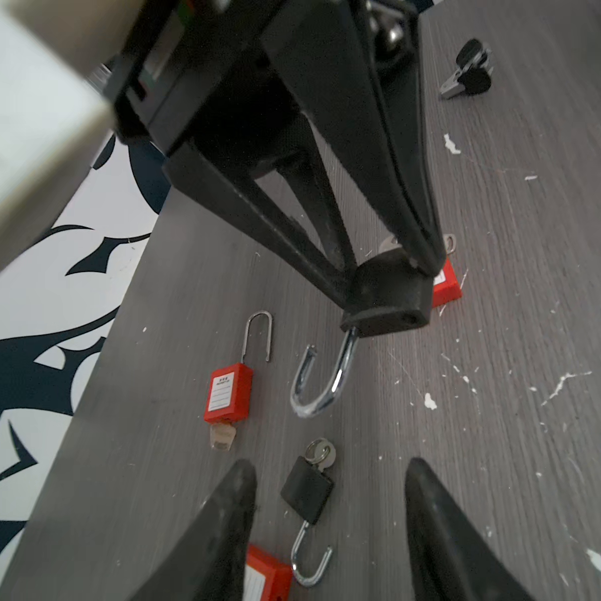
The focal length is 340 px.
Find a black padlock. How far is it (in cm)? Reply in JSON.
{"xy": [306, 489], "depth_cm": 23.7}
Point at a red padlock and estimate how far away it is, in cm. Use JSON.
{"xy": [269, 577], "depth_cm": 21.5}
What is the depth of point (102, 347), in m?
0.539
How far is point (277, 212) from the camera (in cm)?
11.4
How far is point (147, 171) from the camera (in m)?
0.723
